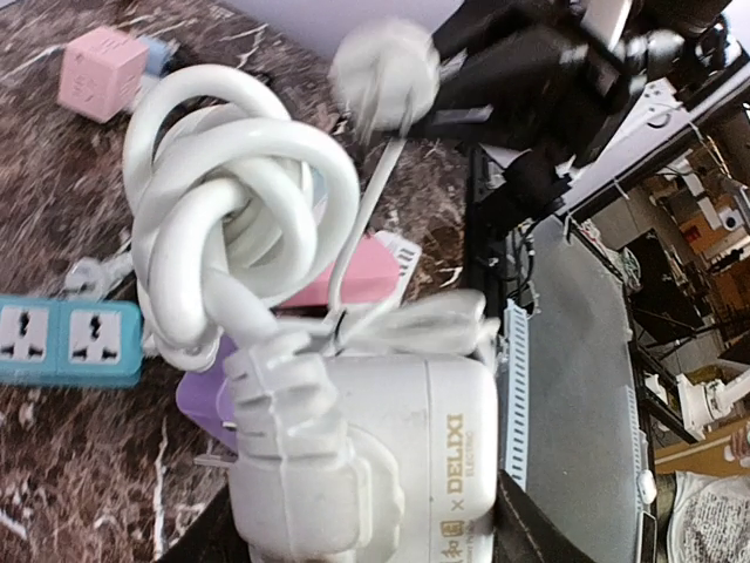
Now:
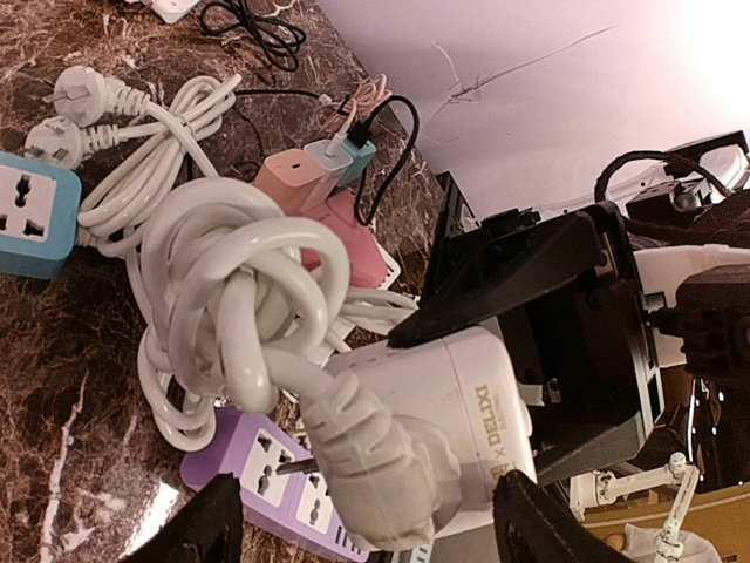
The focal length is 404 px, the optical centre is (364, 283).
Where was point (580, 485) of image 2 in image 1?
[690, 398]
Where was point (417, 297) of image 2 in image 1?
[458, 269]
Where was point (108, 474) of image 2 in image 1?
[198, 489]
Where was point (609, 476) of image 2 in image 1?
[717, 383]
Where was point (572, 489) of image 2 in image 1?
[683, 405]
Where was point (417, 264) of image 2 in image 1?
[451, 238]
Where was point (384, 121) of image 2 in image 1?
hidden
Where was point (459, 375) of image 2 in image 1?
moved
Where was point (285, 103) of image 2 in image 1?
hidden
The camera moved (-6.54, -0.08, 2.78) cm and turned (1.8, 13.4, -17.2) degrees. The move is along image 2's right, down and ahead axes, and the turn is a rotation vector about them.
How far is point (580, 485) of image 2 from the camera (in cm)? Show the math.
Same point in image 1: (690, 398)
Lens distortion: too large to triangulate
Depth by eye ≈ 84.6 cm
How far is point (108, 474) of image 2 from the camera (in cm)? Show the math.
Same point in image 1: (198, 489)
Lens distortion: too large to triangulate
Depth by eye ≈ 16.2 cm
